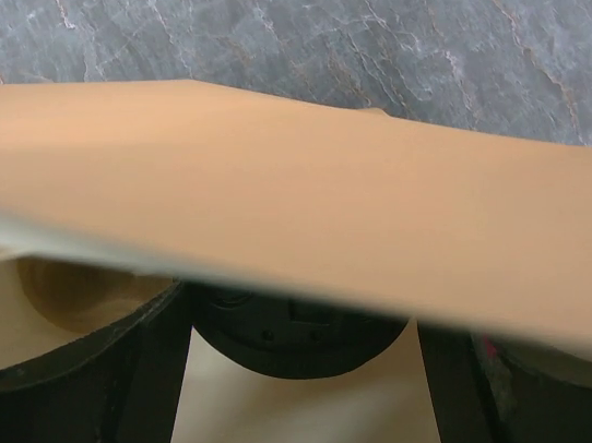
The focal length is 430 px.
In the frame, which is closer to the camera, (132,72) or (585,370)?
(585,370)

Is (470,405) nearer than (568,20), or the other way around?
(470,405)

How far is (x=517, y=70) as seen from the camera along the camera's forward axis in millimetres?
276

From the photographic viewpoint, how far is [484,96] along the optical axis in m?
0.277

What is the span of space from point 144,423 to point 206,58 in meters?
0.239

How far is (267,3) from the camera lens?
0.918 feet

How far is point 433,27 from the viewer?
277 millimetres

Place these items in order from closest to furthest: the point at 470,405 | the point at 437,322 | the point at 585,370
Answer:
the point at 585,370, the point at 470,405, the point at 437,322

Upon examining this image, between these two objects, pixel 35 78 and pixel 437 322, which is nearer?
pixel 437 322

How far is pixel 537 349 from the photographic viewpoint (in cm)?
8.5

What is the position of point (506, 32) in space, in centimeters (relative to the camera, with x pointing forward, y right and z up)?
(27.6, 13.8, 12.4)

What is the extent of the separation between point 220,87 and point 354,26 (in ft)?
0.315

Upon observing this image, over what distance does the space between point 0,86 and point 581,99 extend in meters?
0.378

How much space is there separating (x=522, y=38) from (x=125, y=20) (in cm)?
26.0

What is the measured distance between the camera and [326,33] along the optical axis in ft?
0.916

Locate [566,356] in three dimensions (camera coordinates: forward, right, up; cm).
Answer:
(8.2, 5.4, -2.7)

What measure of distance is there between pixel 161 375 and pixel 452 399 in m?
0.076

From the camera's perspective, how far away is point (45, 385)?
6.7 cm

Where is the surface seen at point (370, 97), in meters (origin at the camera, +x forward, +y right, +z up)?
(0.279, 0.049, 0.081)

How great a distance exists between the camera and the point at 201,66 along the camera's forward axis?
0.282 metres

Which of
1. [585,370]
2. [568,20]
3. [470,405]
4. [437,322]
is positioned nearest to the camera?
[585,370]

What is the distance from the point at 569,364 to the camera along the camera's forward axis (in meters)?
0.075

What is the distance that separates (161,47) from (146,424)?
24.8 cm
